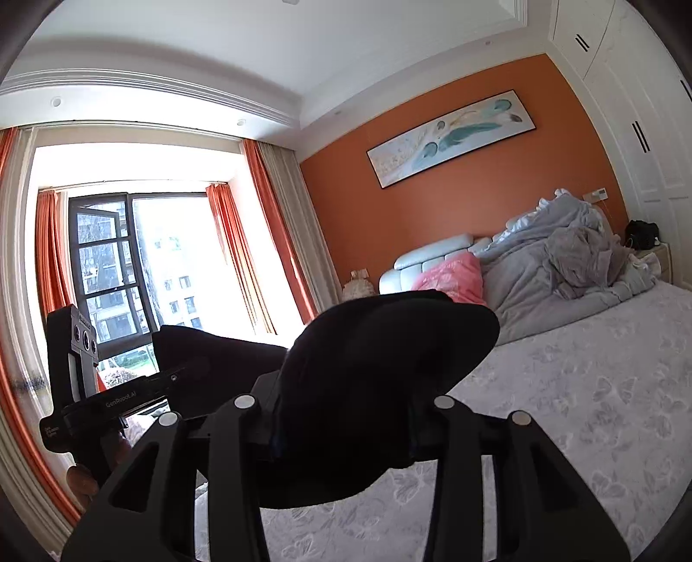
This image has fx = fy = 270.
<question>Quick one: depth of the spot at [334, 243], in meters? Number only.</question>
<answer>2.585</answer>
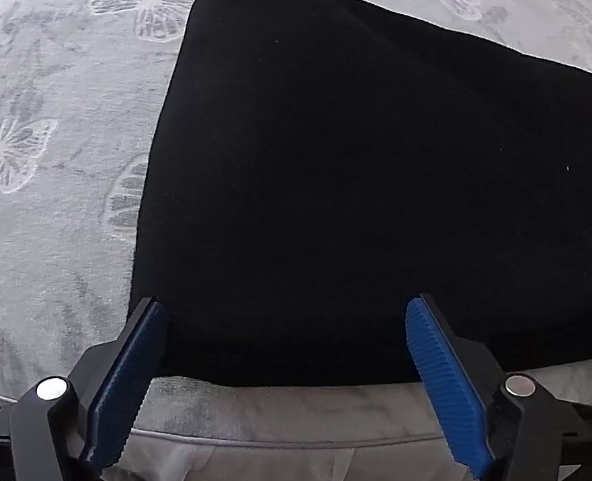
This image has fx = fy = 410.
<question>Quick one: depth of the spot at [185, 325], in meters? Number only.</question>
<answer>0.126</answer>
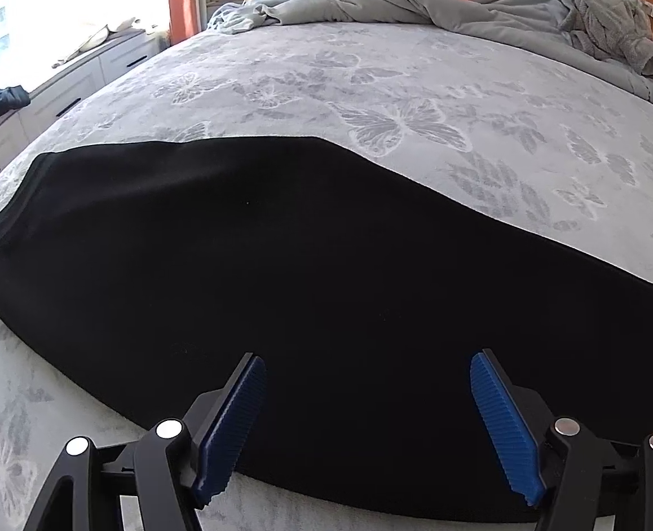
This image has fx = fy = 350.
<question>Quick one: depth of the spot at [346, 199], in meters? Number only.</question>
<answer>0.238</answer>
